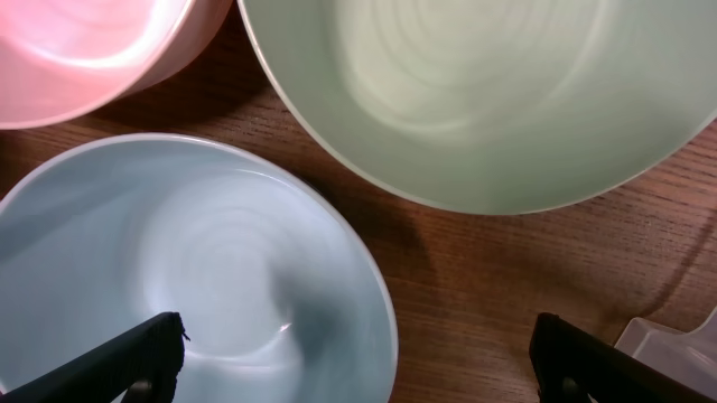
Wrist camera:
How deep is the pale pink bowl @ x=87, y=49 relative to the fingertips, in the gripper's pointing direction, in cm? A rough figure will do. Estimated 7 cm.
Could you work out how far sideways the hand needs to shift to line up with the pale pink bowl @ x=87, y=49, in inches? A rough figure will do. Roughly 4 in left for the pale pink bowl @ x=87, y=49.
